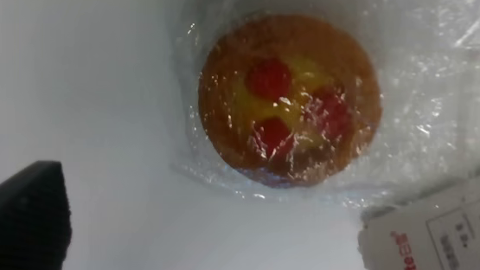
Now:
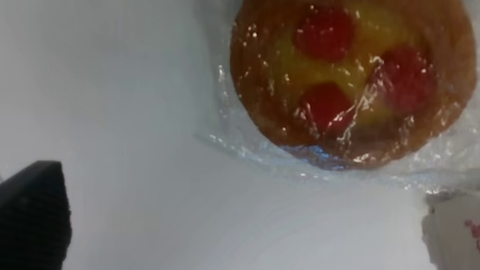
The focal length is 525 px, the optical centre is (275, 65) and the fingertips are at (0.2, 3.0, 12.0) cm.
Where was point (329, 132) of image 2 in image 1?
[276, 156]
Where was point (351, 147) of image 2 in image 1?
[293, 167]
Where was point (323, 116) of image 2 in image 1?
[270, 143]
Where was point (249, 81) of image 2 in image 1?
[213, 118]
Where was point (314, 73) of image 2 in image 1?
[262, 110]
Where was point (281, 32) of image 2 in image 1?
[236, 79]
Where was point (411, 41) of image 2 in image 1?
[330, 83]
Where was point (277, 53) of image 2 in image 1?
[233, 94]
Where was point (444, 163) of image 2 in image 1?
[364, 180]
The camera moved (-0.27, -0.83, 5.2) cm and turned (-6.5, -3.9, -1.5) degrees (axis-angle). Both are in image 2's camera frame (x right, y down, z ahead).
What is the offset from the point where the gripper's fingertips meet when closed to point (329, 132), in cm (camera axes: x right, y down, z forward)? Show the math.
Match in image 1: (276, 156)
Lens distortion: small
Corrected for the turn = (276, 156) rotated by (6.5, 3.9, 1.5) degrees = (310, 96)
Shift in y = 96 - 132 = -36 px
Pixels from centre = 96 - 65 = 31 px
Depth = (focal length * move down - pixels from centre * move ahead) / shift = (525 * (-0.83) - 31 * 5.2) / (-36) = (-435.75 - 161.2) / (-36) = -596.95 / (-36) = 16.6 cm
Right of the camera = (x - centre x) * depth / focal length = (329 - 275) * 16.6 / 525 = 1.7 cm
Down from the camera = (y - centre y) * depth / focal length = (132 - 65) * 16.6 / 525 = 2.1 cm
Offset = (right, down, depth) - fingertips = (1.7, 2.1, 16.6) - (0.2, 3.0, 12.0) = (1.5, -0.9, 4.6) cm
Would closing now pinch that exact spot? no
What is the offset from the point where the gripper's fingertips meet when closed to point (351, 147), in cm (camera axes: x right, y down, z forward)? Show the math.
Match in image 1: (293, 167)
Lens distortion: small
Corrected for the turn = (293, 167) rotated by (6.5, 3.9, 1.5) degrees = (327, 107)
Shift in y = 107 - 147 = -40 px
Pixels from centre = 107 - 65 = 42 px
Depth = (focal length * move down - pixels from centre * move ahead) / shift = (525 * (-0.83) - 42 * 5.2) / (-40) = (-435.75 - 218.4) / (-40) = -654.15 / (-40) = 16.4 cm
Right of the camera = (x - centre x) * depth / focal length = (351 - 275) * 16.4 / 525 = 2.4 cm
Down from the camera = (y - centre y) * depth / focal length = (147 - 65) * 16.4 / 525 = 2.6 cm
Offset = (right, down, depth) - fingertips = (2.4, 2.6, 16.4) - (0.2, 3.0, 12.0) = (2.2, -0.4, 4.4) cm
Would closing now pinch that exact spot? no
